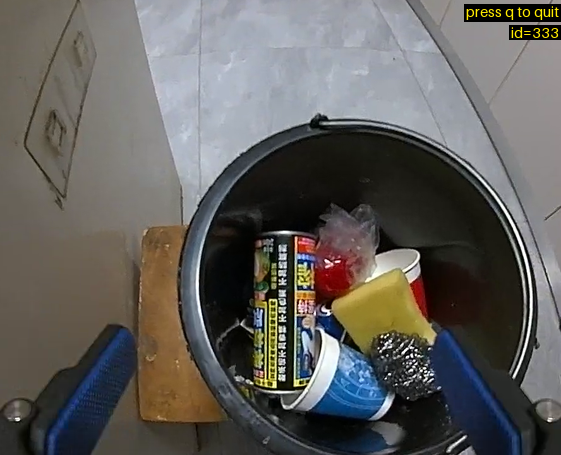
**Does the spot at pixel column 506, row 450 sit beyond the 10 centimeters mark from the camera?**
No.

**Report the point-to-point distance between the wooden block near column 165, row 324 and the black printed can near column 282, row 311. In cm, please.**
Approximately 21.2 centimeters.

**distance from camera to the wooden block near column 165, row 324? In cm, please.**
Approximately 44.7 centimeters.

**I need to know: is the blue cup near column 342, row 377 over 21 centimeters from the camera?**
Yes.

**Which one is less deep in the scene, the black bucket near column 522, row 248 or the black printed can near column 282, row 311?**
The black bucket.

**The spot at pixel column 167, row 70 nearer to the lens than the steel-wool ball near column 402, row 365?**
No.

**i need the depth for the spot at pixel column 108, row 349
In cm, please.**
Approximately 9.5 centimeters.

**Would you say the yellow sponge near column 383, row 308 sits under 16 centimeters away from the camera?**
No.

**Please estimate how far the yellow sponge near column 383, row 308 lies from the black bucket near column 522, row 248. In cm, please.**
Approximately 12.5 centimeters.

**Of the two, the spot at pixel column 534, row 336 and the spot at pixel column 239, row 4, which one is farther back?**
The spot at pixel column 239, row 4.

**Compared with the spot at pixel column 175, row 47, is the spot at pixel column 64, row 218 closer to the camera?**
Yes.

